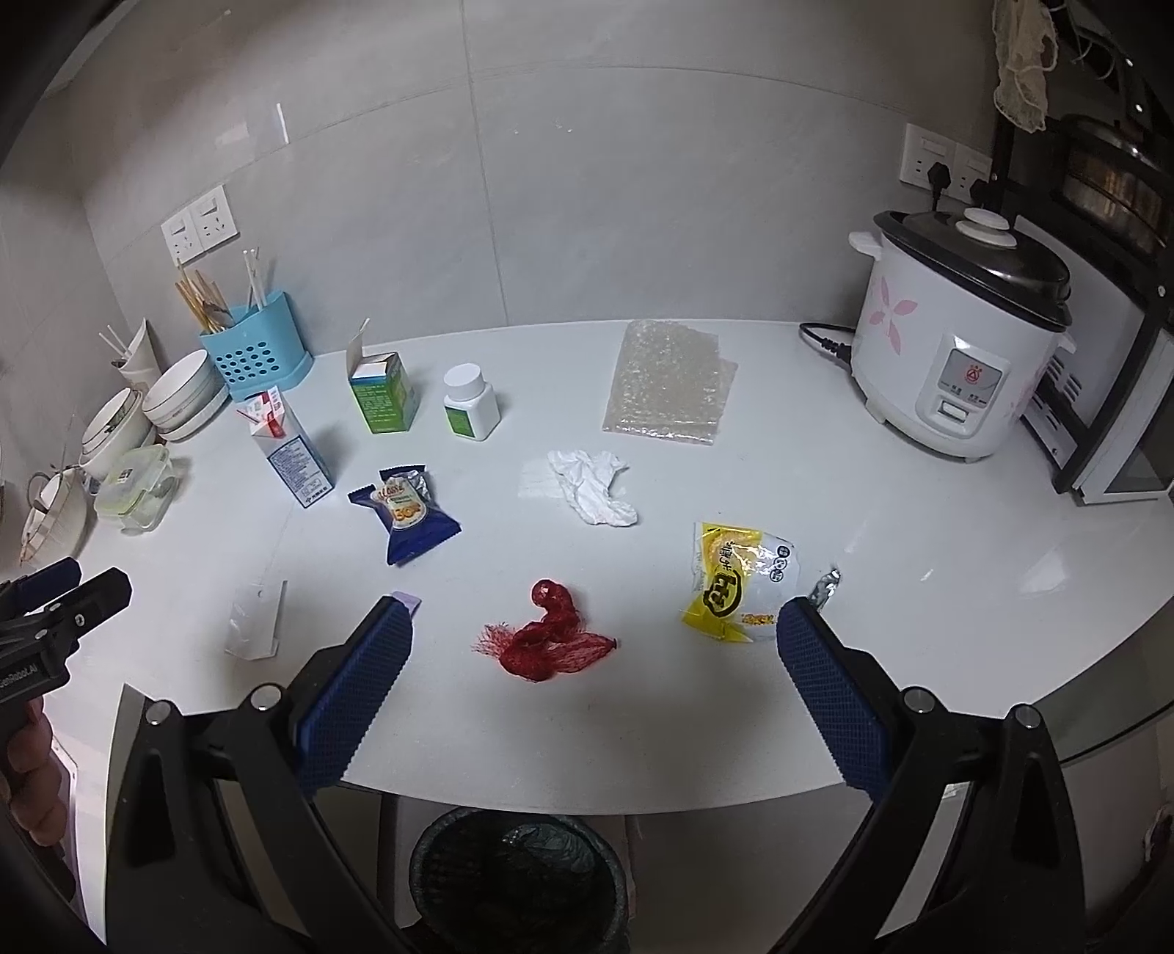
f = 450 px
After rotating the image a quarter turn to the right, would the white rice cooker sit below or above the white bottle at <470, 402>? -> Below
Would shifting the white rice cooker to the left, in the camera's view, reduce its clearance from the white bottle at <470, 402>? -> Yes
